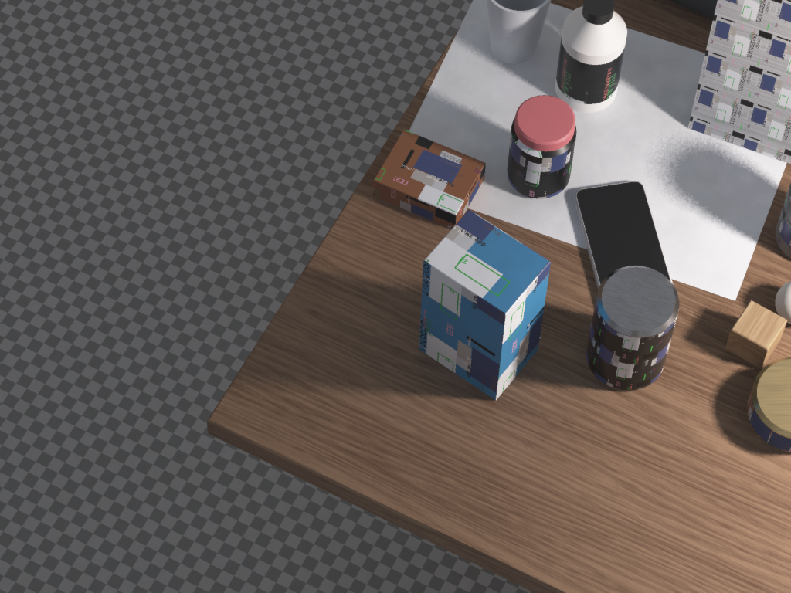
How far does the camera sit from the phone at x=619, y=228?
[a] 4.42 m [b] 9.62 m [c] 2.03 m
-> [c]
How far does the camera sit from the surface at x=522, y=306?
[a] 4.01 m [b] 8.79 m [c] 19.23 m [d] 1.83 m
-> [d]
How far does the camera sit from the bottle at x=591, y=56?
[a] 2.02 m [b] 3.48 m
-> [a]
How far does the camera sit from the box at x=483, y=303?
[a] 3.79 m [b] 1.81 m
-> [b]
